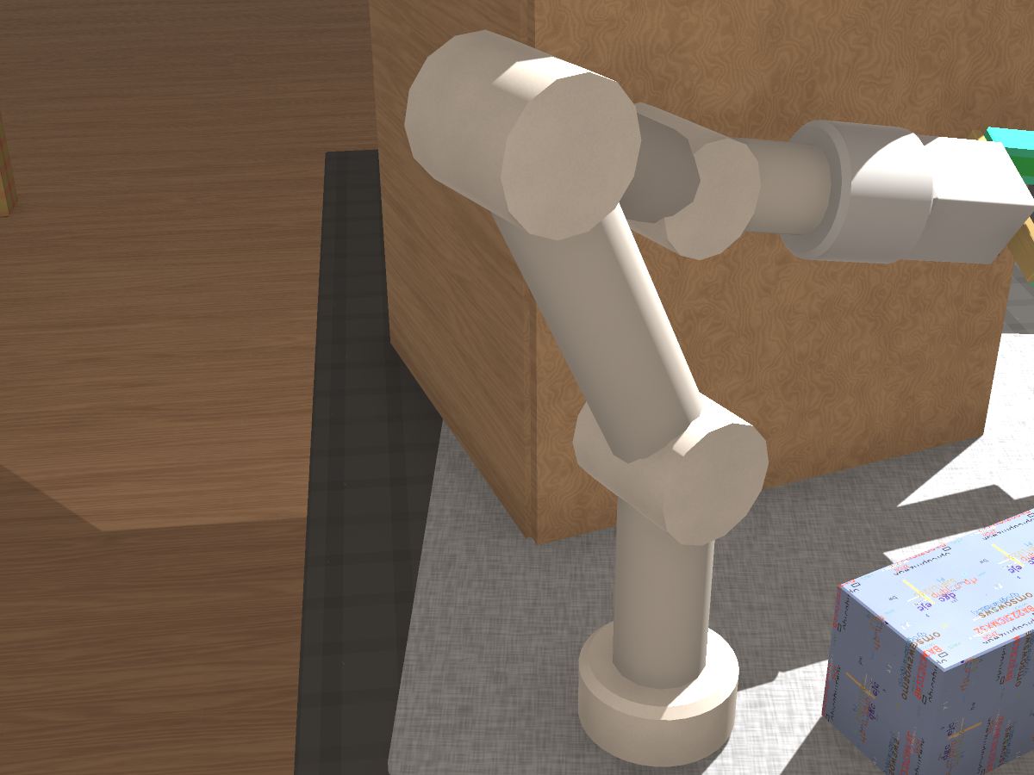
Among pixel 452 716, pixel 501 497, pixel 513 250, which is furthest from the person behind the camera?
pixel 501 497

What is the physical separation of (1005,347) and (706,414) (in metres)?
0.48

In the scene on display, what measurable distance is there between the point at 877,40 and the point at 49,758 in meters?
1.35

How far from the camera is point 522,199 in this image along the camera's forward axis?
434mm

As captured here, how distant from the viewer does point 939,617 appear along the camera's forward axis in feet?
1.91

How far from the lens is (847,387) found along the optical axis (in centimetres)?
78.7

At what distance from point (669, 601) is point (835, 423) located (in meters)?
0.26

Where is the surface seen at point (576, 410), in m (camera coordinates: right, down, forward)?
(0.031, 0.012, 0.723)

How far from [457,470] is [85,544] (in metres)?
1.35

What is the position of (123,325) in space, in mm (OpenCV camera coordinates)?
(-739, -116, 2628)

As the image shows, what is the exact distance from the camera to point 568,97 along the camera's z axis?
1.404ft

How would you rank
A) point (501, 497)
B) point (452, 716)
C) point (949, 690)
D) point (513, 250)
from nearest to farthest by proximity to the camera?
point (513, 250)
point (949, 690)
point (452, 716)
point (501, 497)

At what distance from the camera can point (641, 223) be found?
1.984ft

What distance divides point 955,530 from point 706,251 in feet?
0.85

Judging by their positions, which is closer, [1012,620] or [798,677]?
[1012,620]

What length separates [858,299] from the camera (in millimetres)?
760

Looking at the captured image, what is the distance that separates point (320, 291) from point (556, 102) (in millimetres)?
628

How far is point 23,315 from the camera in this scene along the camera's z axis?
8.760 feet

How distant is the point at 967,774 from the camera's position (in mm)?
598

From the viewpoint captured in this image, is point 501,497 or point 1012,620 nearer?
point 1012,620

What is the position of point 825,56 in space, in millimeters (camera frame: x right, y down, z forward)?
(150, -161, 679)

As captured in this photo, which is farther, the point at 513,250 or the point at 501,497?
the point at 501,497

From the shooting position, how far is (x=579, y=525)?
76.0 centimetres
